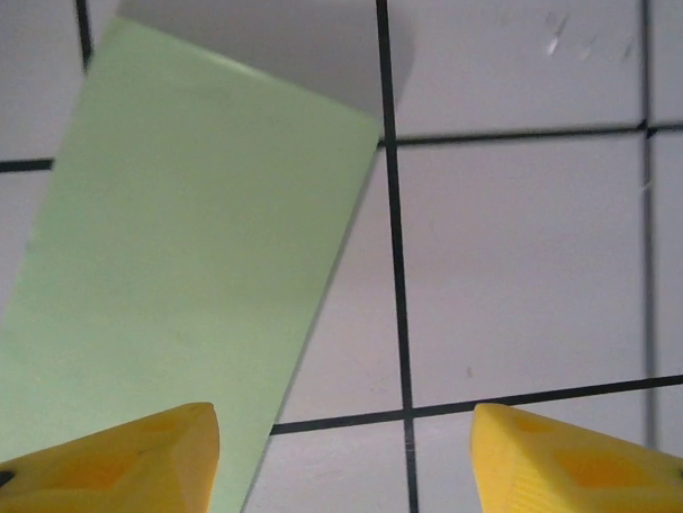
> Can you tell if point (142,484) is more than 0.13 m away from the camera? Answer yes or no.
No
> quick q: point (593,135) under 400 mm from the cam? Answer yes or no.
Yes
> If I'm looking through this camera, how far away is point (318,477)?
About 16.5 cm
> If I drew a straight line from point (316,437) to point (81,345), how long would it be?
About 8.9 cm
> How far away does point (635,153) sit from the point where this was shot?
About 16.9 cm
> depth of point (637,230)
About 17.2 cm
